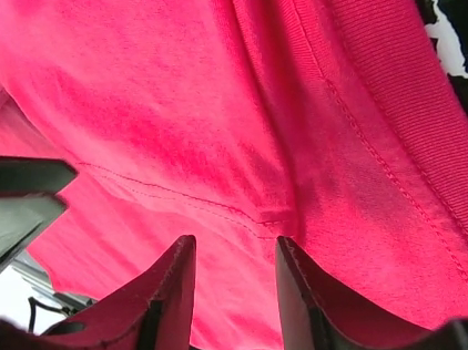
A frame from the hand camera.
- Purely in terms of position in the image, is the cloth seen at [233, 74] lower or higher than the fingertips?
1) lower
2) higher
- 2)
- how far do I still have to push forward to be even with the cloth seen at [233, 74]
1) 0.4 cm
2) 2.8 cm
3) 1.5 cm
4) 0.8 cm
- 2)
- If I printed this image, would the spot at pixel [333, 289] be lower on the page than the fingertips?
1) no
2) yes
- 2)
